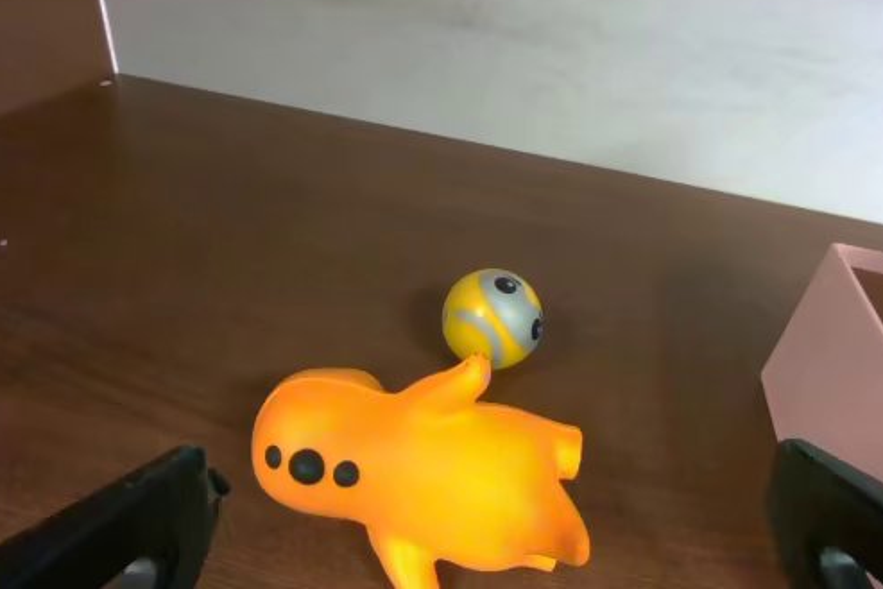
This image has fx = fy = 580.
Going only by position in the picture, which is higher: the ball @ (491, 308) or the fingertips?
the ball @ (491, 308)
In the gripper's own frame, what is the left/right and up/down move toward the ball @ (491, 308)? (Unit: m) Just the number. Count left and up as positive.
[0.003, -0.082]
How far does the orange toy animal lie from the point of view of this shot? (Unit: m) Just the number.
0.214
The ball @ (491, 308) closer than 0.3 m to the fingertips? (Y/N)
Y
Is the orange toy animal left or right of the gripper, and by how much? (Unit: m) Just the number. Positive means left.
0.028
